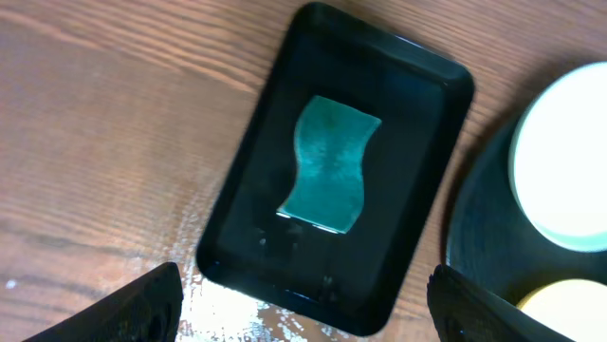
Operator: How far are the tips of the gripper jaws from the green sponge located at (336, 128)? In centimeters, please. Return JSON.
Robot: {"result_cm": 20.8}
